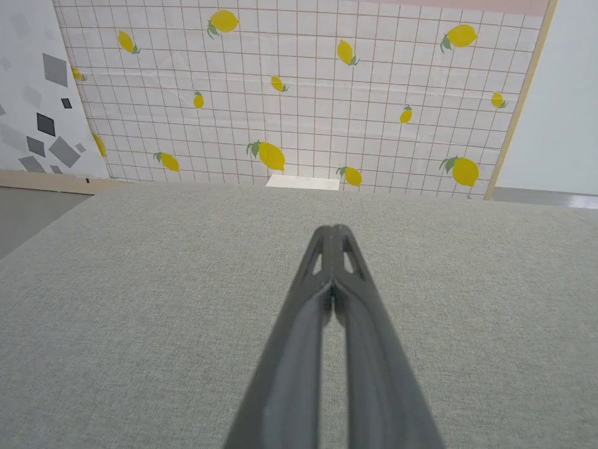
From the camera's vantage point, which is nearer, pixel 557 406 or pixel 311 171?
pixel 557 406

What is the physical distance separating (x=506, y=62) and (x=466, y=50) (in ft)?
0.36

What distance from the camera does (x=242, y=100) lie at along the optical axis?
89.6 centimetres

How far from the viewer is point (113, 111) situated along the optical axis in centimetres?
97.8

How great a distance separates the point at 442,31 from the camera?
718mm

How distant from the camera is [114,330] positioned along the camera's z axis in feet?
0.79

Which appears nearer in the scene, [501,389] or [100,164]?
[501,389]

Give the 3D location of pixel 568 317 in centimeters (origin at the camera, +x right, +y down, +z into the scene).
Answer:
(22.1, 7.7, 23.3)

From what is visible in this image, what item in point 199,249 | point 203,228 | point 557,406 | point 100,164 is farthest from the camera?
point 100,164

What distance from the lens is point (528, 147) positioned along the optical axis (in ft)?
3.29

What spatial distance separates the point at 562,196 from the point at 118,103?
1.59m

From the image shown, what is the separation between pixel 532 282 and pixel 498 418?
0.495ft

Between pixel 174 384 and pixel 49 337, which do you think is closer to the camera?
pixel 174 384

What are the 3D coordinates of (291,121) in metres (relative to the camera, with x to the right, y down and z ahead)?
(-0.025, -0.307, 0.907)

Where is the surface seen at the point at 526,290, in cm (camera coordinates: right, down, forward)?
(20.4, 6.0, 26.2)

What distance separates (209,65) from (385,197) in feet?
2.31

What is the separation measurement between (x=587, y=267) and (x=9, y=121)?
5.069 feet

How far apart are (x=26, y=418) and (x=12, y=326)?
0.301 ft

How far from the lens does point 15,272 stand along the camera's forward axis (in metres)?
0.30

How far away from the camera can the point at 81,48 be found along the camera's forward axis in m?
0.88

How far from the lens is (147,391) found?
200 millimetres

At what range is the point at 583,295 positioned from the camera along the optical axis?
253 millimetres

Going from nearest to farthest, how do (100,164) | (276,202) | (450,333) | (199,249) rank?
(450,333) → (199,249) → (276,202) → (100,164)
